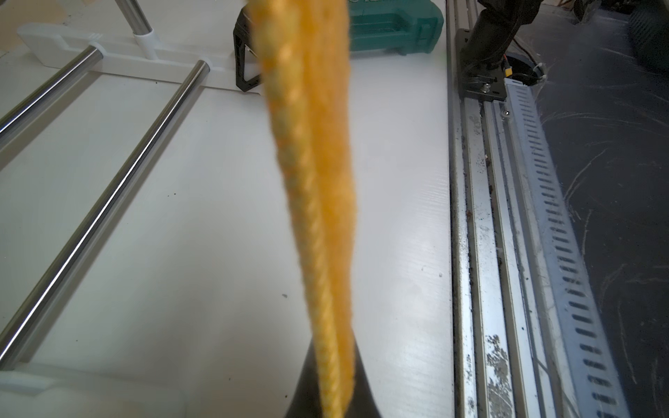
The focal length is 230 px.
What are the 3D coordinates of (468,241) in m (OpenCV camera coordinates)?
(0.146, 0.034, 0.253)

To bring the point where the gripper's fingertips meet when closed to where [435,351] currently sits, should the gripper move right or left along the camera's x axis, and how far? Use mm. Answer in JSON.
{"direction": "right", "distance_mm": 86}

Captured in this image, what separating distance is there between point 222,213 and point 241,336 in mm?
118

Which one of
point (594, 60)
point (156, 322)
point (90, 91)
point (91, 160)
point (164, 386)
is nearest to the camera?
point (164, 386)

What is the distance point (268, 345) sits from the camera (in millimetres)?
194

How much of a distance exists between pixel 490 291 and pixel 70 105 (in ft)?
1.830

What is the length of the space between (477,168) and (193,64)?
0.410m

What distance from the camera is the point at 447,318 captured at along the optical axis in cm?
21.2

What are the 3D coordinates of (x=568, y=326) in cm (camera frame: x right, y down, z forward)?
(21.0, 10.0, 20.8)

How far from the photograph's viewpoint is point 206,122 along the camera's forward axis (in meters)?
0.314

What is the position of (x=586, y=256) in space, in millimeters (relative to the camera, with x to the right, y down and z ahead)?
(263, 48, 242)

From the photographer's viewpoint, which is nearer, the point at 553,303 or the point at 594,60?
the point at 553,303

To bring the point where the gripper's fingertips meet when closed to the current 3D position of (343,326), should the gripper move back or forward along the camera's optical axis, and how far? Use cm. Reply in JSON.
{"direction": "back", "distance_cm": 4.4}

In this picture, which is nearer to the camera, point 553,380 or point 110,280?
point 553,380

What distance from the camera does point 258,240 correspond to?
0.779ft

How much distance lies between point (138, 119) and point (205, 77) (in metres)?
0.103

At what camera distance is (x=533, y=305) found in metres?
0.216

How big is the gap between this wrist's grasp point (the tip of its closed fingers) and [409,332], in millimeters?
138

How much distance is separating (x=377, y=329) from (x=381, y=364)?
0.025 metres

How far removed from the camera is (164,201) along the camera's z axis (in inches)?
10.03

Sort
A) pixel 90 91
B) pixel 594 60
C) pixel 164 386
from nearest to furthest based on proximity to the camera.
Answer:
pixel 164 386 → pixel 90 91 → pixel 594 60

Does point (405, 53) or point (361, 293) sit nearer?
point (361, 293)

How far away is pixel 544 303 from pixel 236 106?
16.45 inches

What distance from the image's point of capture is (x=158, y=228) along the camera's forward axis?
239mm

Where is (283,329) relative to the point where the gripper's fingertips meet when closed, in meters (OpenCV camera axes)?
(-0.043, 0.047, 0.105)

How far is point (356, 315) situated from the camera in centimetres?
20.9

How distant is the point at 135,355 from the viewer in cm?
18.6
